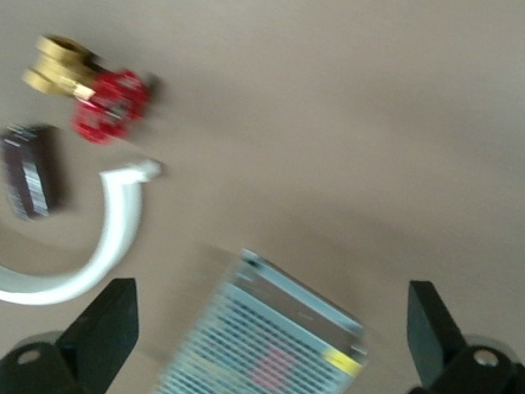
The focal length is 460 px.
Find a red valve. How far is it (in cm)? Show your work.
Location: (103, 116)
Edges: (84, 136), (137, 76)
Span in the image = sqrt((137 - 84)**2 + (136 - 76)**2) = 80 px
True span ~ 4.9 cm
Depth = focal length * true span / span in the image = 460 * 4.9 / 80 = 28.2 cm
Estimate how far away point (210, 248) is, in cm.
33.3
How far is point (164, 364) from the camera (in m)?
0.358
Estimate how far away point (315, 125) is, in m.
0.307
